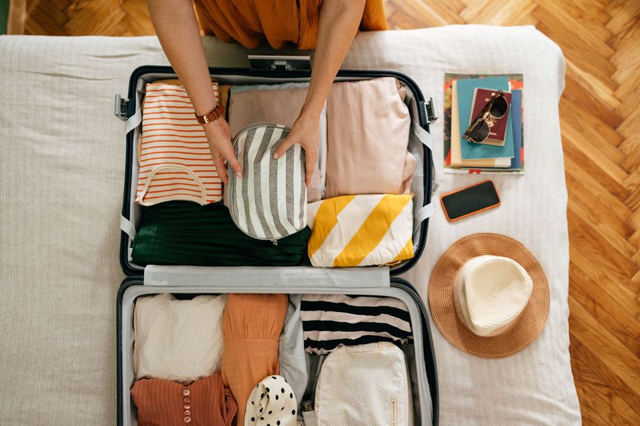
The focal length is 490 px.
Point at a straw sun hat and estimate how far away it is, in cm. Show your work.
Position in the image: (488, 296)
Opposite edges: (460, 239), (516, 351)
Size in pixels = √((516 − 460)² + (351 − 239)²) = 125 px
Physical size ≈ 29.8 cm
Depth = focal length × physical size / size in pixels = 490 × 29.8 / 125 = 116.8 cm
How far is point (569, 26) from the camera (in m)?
1.489
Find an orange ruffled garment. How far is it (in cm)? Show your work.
Position in the image: (251, 342)
Opposite edges: (238, 423), (261, 295)
Size in pixels = √((261 − 238)² + (423 − 295)²) = 130 px
Physical size ≈ 29.7 cm
Depth = focal length × physical size / size in pixels = 490 × 29.7 / 130 = 111.9 cm
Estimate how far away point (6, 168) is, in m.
1.237
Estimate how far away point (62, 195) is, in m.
1.234
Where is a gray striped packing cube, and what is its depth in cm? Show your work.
Position in the image: (267, 184)
Opposite edges: (261, 123), (274, 241)
Size in pixels = √((274 − 261)² + (241 − 123)²) = 119 px
Physical size ≈ 25.2 cm
Depth = focal length × physical size / size in pixels = 490 × 25.2 / 119 = 103.8 cm
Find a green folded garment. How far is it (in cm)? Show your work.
Position in the image: (208, 239)
Opposite edges: (138, 231), (305, 251)
Size in pixels = √((305 − 138)² + (251 − 231)²) = 168 px
Physical size ≈ 38.7 cm
Depth = focal length × physical size / size in pixels = 490 × 38.7 / 168 = 112.9 cm
